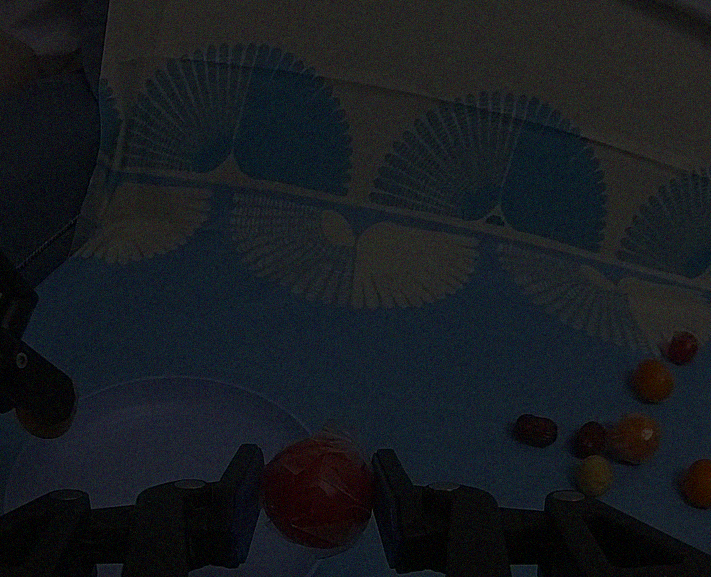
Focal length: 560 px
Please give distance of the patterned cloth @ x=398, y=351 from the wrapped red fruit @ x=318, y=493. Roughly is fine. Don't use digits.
thirty-five centimetres

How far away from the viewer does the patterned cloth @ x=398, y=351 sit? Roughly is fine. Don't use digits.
forty-seven centimetres

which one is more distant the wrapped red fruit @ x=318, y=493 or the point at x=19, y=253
the point at x=19, y=253

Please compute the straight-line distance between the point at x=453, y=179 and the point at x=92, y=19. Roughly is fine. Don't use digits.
forty-eight centimetres

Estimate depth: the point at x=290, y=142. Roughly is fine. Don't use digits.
sixty-one centimetres

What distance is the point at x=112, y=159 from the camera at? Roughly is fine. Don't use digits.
sixty centimetres

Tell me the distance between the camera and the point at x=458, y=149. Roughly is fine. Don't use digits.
sixty-one centimetres

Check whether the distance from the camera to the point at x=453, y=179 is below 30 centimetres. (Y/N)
N

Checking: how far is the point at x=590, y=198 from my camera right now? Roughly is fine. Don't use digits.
sixty-one centimetres

